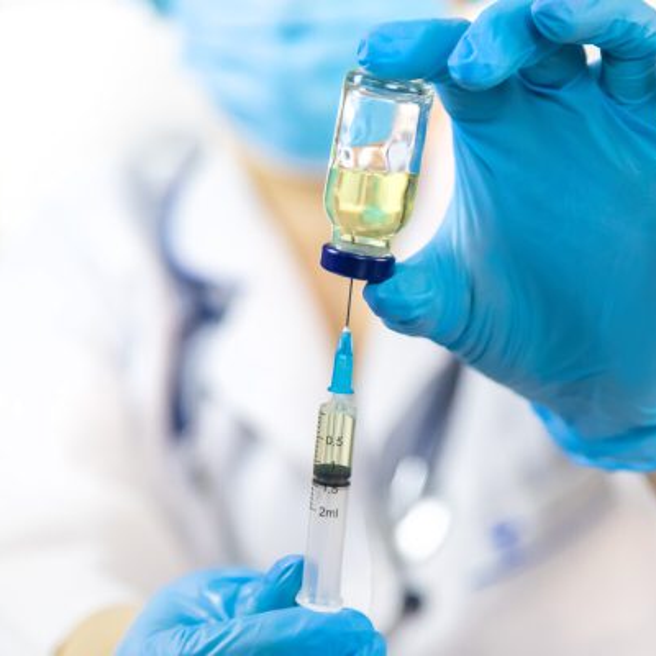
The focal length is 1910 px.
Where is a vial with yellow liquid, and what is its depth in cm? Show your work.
Location: (373, 171)
Edges: (355, 277), (389, 81)
Apparent span = sqrt((389 - 355)^2 + (277 - 81)^2) = 199 px
Physical span ≈ 5.5 cm
Depth = focal length * physical span / apparent span = 1910 * 5.5 / 199 = 52.8 cm
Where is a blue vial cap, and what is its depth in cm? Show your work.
Location: (358, 264)
Edges: (322, 256), (394, 271)
Apparent span = sqrt((394 - 322)^2 + (271 - 256)^2) = 74 px
Physical span ≈ 2.0 cm
Depth = focal length * physical span / apparent span = 1910 * 2.0 / 74 = 51.6 cm
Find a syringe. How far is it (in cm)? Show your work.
Location: (330, 489)
Edges: (320, 610), (350, 289)
Apparent span = sqrt((350 - 320)^2 + (610 - 289)^2) = 322 px
Physical span ≈ 9.4 cm
Depth = focal length * physical span / apparent span = 1910 * 9.4 / 322 = 55.8 cm
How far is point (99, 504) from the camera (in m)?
0.790
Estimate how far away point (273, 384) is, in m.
0.829
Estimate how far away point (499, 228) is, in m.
0.559
